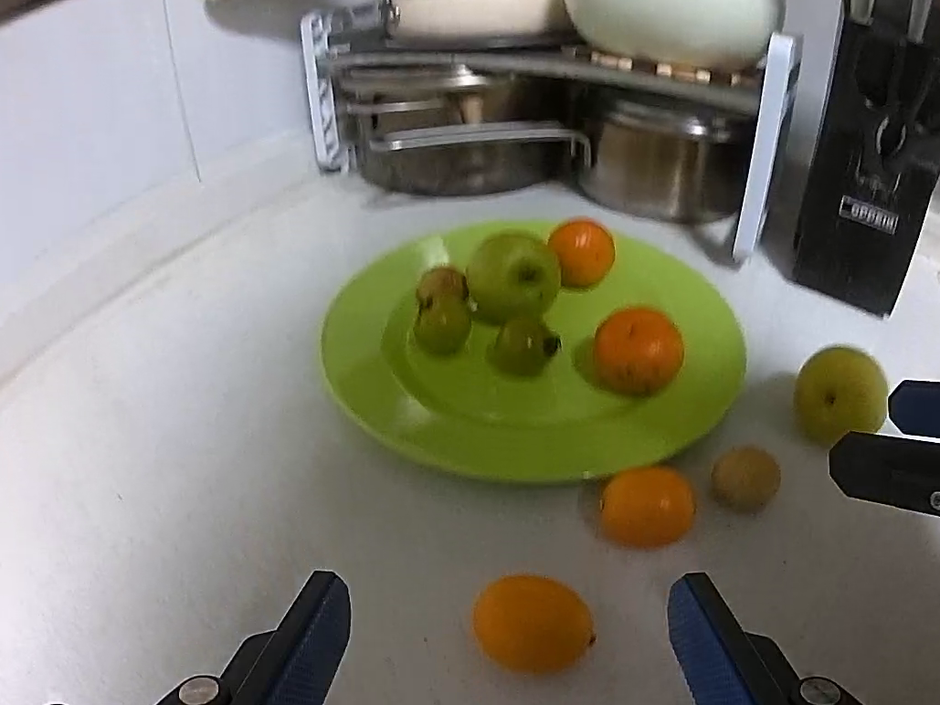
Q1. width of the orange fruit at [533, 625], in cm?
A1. I'd estimate 3.8 centimeters.

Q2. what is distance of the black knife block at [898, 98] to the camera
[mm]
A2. The black knife block at [898, 98] sits about 226 millimeters away.

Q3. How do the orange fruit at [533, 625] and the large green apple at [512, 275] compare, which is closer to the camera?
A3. The orange fruit is the nearer one.

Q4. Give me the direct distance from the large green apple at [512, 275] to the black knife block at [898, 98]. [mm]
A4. 261 millimeters or so.

